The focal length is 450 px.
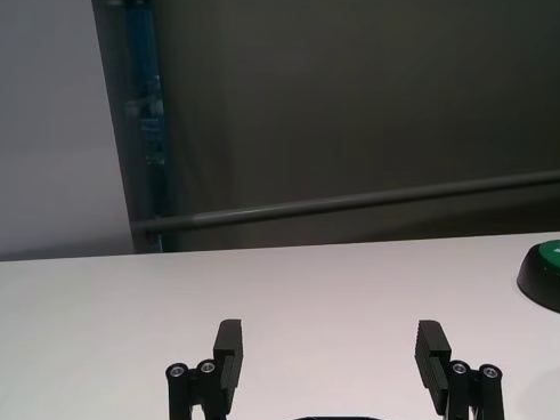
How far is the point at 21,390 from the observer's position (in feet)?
0.940

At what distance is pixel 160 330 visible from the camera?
0.340m

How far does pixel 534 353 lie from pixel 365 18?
0.570m

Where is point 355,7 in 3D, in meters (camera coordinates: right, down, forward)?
(0.117, -0.313, 0.684)

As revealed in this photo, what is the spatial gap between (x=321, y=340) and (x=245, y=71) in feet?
1.582

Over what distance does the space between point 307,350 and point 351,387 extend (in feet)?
0.151

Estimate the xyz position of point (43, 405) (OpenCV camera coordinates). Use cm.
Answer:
(-14.1, 11.7, 27.3)

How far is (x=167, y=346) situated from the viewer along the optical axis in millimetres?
321

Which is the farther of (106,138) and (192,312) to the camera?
(106,138)

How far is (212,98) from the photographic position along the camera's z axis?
2.253 feet

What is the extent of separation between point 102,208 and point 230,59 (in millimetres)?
307

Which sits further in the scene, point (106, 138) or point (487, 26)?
point (487, 26)

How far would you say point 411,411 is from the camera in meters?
0.248

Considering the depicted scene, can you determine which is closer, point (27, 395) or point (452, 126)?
point (27, 395)

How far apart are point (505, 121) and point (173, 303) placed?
2.391ft

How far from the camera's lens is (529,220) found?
93.9 cm

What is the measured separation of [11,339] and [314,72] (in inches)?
21.38

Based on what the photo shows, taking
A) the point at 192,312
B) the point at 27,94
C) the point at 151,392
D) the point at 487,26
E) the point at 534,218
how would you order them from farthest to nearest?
the point at 534,218
the point at 487,26
the point at 27,94
the point at 192,312
the point at 151,392

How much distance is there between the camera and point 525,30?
0.772 m

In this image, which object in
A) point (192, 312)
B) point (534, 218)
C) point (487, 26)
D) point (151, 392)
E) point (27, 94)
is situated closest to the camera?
point (151, 392)

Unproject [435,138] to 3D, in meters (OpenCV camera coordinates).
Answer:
(0.283, -0.130, 0.799)

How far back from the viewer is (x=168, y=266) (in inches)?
17.42

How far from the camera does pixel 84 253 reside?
20.09 inches
